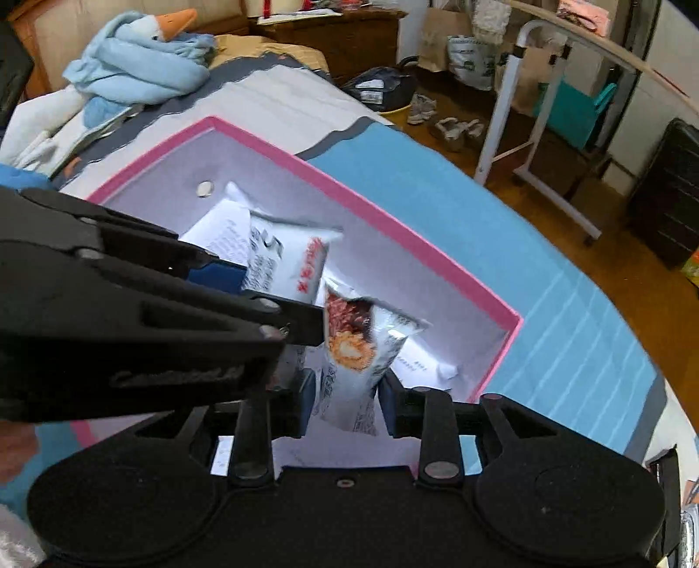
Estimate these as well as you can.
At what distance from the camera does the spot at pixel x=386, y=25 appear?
737mm
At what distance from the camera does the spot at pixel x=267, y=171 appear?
236mm
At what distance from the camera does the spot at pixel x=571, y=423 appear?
213mm
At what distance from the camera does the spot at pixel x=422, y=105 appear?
1138mm
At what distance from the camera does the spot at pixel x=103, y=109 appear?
446mm
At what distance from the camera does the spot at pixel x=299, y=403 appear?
98mm
